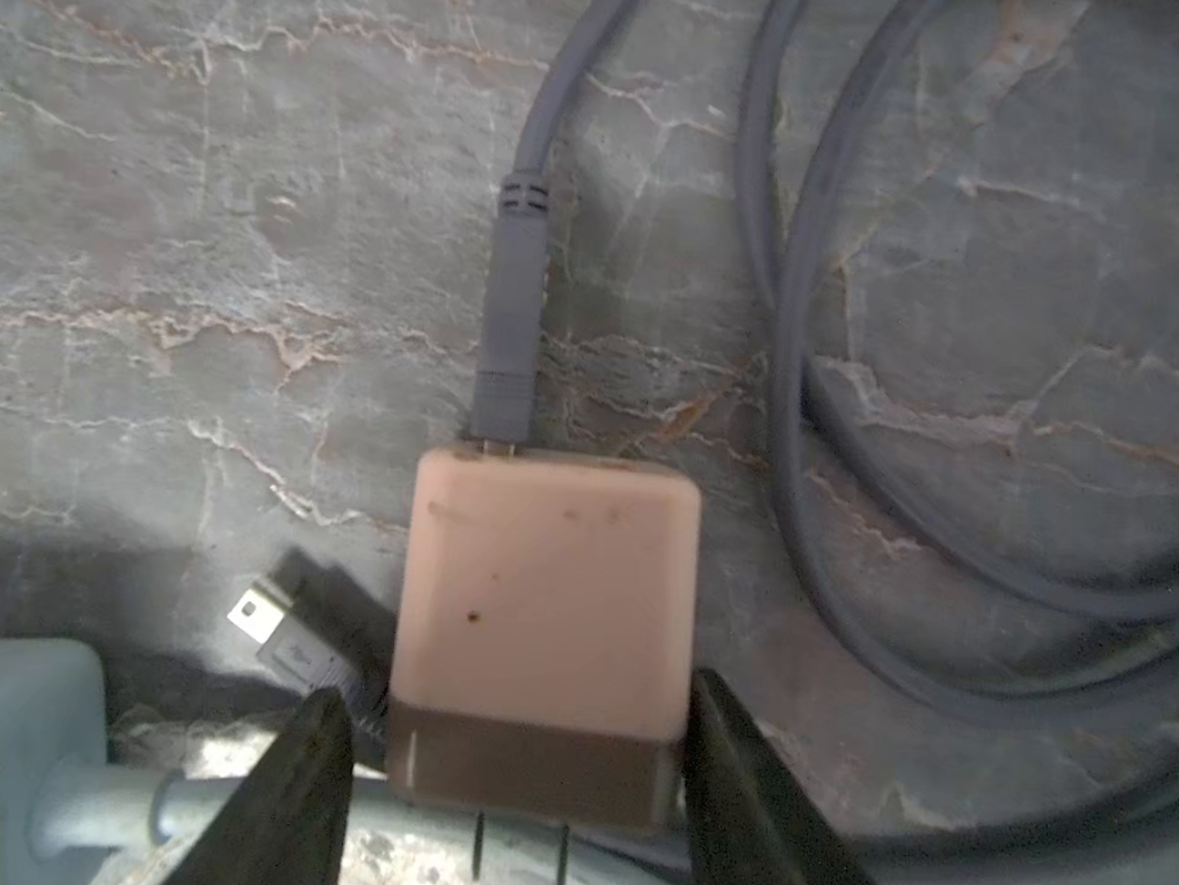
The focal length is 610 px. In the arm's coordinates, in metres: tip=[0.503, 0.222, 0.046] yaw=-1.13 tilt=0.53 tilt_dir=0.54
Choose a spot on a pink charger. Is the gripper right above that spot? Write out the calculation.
Pink charger: pixel (547, 617)
Going straight down, the gripper lands at: (509, 738)
Offset right in the image ~ 0.006 m
Offset up in the image ~ 0.019 m
Image right, in the arm's axes = (cos(yaw), sin(yaw)) = (cos(-1.13), sin(-1.13)) = (0.427, -0.904)
Image up, in the arm's axes = (-sin(yaw), cos(yaw)) = (0.904, 0.427)
Move = offset right * image right + offset up * image up = 0.006 * (0.427, -0.904) + 0.019 * (0.904, 0.427) = (0.020, 0.003) m
New position = tip + move = (0.503, 0.222) + (0.020, 0.003) = (0.523, 0.225) m
Distance to move = sqrt(0.020**2 + 0.003**2) = 0.02022 m
Lined up (within 0.02 m)? 0.02022 >= 0.02, so no
